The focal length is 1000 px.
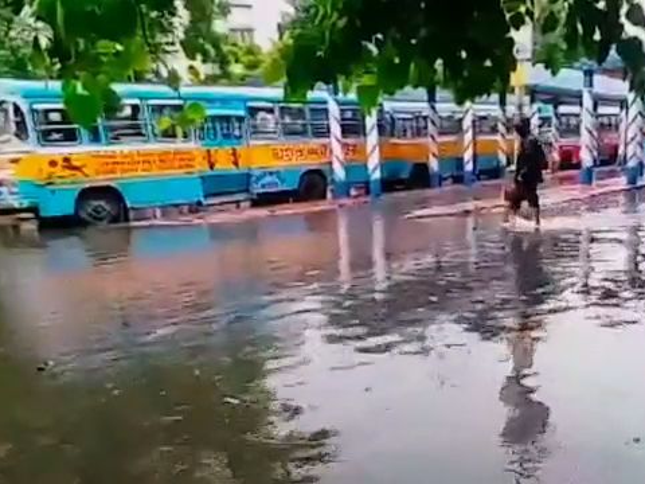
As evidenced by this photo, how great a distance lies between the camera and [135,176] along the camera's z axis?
19.9 meters

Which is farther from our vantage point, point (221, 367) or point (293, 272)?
point (293, 272)

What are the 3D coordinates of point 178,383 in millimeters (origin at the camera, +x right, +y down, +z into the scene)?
(-962, 946, 6695)

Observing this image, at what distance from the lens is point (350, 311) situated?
29.7 feet

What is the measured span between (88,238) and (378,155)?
9.55 metres

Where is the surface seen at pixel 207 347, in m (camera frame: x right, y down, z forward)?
(-0.89, 0.82, 7.79)

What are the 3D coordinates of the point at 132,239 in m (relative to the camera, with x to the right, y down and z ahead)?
(-3.12, -0.03, 16.50)

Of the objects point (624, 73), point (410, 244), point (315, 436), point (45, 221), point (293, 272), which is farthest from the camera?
point (45, 221)

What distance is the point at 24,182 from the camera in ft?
60.7

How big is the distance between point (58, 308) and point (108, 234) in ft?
25.7

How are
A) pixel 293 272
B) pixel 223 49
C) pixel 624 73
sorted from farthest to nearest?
1. pixel 293 272
2. pixel 223 49
3. pixel 624 73

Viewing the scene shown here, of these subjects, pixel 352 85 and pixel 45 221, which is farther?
pixel 45 221

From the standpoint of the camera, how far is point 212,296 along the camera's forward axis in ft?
33.6

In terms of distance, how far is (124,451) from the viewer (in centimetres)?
531

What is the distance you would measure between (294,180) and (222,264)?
416 inches

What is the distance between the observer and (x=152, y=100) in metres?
19.7

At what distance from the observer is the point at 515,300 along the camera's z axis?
923cm

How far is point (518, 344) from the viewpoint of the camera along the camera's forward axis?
7.34 metres

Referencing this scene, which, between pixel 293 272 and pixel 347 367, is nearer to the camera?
pixel 347 367

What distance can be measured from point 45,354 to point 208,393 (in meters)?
2.07

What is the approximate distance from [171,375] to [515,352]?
2.43 metres

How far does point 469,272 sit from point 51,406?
595 cm

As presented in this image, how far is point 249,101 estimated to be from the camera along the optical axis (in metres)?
21.6
